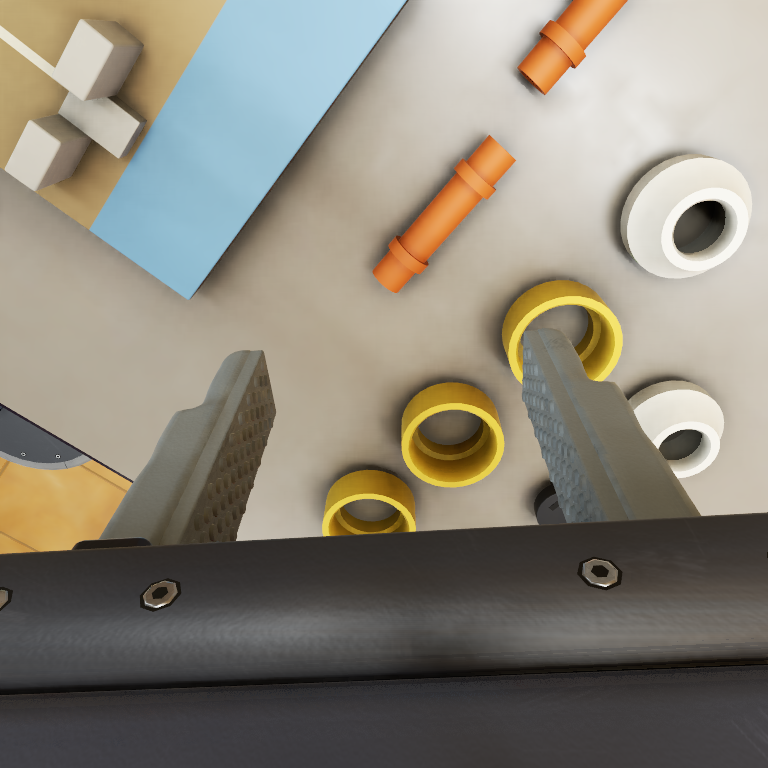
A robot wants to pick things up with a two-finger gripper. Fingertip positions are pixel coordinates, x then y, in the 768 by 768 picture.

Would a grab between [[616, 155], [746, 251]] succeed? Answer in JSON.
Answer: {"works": true}

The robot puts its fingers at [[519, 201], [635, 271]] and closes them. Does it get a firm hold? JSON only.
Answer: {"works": false, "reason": "finger_hits_object"}

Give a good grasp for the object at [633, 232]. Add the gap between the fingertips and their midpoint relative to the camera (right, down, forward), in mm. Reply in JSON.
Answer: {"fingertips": [[627, 275], [731, 145]], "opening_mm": 63, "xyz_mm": [125, -72, 261]}

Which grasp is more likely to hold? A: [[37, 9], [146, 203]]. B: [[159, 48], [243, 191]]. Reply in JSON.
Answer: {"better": "A", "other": "finger_hits_object"}

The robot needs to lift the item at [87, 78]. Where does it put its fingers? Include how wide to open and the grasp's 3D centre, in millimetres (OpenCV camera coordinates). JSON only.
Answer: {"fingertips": [[39, 68], [158, 162]], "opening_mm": 49, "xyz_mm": [-104, -98, 225]}

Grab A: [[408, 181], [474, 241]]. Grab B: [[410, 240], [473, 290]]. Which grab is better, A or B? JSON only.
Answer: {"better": "A", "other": "finger_hits_object"}

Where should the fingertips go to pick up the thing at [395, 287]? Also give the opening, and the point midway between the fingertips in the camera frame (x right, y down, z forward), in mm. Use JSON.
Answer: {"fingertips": [[406, 185], [470, 242]], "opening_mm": 38, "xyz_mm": [24, -74, 266]}

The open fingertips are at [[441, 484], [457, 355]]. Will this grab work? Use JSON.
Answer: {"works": true}

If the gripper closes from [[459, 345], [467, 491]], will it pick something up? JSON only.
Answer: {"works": true}

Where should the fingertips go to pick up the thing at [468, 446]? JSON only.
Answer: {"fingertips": [[381, 432], [520, 415]]}

